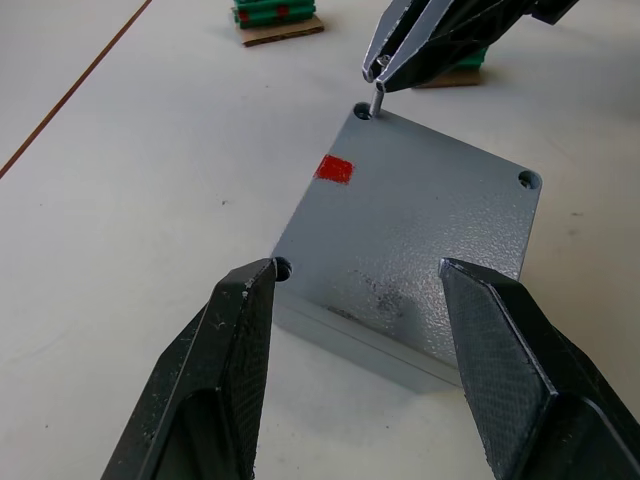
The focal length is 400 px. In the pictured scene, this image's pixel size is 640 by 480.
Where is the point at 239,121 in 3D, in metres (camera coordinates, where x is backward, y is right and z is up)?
(-0.207, -0.043, 0.062)

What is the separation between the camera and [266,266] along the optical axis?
88 mm

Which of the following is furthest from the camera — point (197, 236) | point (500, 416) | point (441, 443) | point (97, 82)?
point (97, 82)

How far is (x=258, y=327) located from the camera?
7.7 cm

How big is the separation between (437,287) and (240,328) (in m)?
0.068

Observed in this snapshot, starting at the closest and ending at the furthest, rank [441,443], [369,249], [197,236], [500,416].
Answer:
1. [500,416]
2. [369,249]
3. [441,443]
4. [197,236]

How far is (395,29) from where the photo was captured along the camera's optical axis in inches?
5.07

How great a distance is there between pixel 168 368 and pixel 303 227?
0.218 ft

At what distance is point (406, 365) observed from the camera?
4.89 inches

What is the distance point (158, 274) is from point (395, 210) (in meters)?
0.104

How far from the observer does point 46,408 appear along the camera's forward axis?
0.465 feet

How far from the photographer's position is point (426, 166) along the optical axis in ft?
0.441

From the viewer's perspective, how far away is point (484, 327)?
0.246 feet

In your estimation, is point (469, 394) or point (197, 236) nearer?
point (469, 394)

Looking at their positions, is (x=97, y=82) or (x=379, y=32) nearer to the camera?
(x=379, y=32)

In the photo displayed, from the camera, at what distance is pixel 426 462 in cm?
14.1

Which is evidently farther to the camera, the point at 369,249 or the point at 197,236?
the point at 197,236

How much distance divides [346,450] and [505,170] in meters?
0.114

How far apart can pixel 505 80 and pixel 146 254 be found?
22.5 centimetres

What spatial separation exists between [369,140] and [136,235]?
0.110 meters

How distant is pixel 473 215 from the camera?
0.127 m

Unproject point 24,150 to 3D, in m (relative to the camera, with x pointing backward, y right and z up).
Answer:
(-0.189, -0.144, 0.043)

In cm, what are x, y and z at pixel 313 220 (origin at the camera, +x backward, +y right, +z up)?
(-12.2, -0.2, 0.6)
